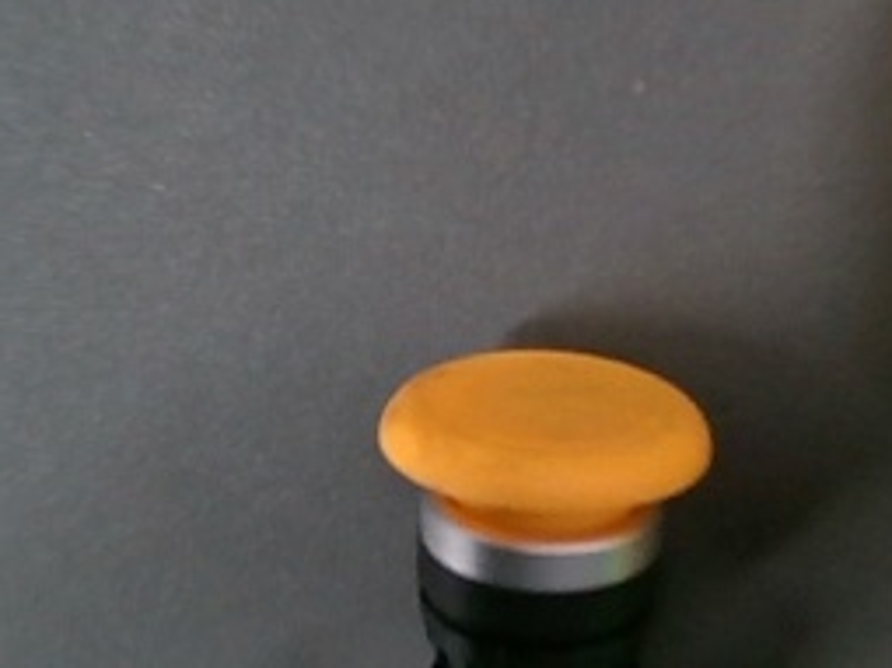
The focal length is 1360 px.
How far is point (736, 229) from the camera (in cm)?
17.1
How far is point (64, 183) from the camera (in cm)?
18.1
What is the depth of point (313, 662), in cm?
19.6
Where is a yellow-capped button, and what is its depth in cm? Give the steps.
Pixel: (536, 442)
Endpoints: (383, 444), (708, 444)
Size in the image = 708 - 383 = 325 px
Physical size ~ 3.7 cm
Depth = focal length * physical size / size in the image = 1360 * 3.7 / 325 = 15.5 cm
